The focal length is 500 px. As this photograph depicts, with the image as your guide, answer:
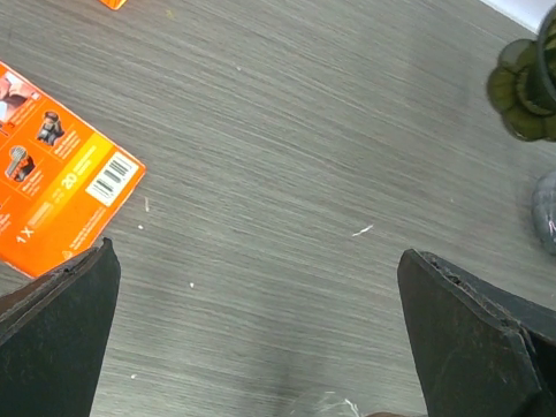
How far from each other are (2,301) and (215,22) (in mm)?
372

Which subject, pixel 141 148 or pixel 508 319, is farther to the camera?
pixel 141 148

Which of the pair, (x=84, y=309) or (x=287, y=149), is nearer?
(x=84, y=309)

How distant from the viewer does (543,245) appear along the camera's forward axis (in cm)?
52.9

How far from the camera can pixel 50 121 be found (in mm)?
325

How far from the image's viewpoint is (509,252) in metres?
0.507

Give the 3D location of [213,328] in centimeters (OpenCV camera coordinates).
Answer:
(-4.7, 8.7, 36.3)

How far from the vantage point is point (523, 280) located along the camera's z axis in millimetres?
505

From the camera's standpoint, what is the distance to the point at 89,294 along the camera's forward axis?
4.86 inches

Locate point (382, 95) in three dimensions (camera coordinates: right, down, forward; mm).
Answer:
(103, -111, 487)

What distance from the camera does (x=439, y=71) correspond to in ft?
1.730

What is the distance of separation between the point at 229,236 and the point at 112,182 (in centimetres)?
9.9

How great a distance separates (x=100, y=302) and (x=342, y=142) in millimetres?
347

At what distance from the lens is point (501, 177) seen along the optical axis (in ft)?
1.730

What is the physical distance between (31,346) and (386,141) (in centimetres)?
41.9

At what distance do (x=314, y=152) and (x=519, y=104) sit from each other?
0.183 metres

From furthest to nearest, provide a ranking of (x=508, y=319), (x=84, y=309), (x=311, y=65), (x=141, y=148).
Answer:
(x=311, y=65) > (x=141, y=148) > (x=84, y=309) > (x=508, y=319)

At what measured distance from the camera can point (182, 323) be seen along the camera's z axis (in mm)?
355

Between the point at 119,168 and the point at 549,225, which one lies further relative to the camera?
the point at 549,225

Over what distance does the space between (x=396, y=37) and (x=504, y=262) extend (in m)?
0.254

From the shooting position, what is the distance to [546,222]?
504 mm

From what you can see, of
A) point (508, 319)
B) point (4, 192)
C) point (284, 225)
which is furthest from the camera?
point (284, 225)

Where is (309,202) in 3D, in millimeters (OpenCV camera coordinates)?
(26, -6, 423)
